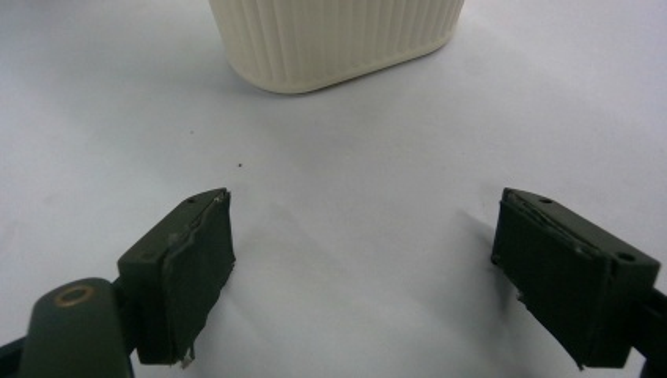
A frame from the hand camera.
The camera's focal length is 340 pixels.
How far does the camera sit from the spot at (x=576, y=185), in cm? ~11.3 cm
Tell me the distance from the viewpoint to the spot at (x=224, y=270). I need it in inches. ~3.7 in
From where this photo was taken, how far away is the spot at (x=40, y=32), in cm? ~15.0 cm
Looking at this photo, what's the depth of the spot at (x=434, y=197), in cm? ~11.1 cm
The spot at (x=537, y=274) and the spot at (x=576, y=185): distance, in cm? ~5.8 cm
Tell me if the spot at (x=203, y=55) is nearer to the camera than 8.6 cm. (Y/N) N
